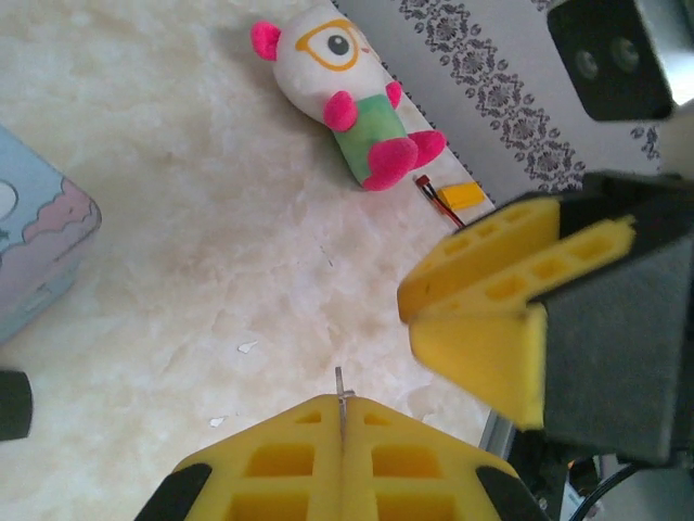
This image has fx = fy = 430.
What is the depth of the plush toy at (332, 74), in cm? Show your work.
Real size ≈ 17.6 cm
Opposite edges: (289, 21), (408, 170)
Size in the image = √((408 − 289)² + (170 − 21)²) = 191 px
Distance = focal length × real size ÷ size in the image = 430 × 17.6 ÷ 191 = 39.6 cm
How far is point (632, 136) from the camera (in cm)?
54.6
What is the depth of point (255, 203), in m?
0.354
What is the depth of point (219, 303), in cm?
29.7
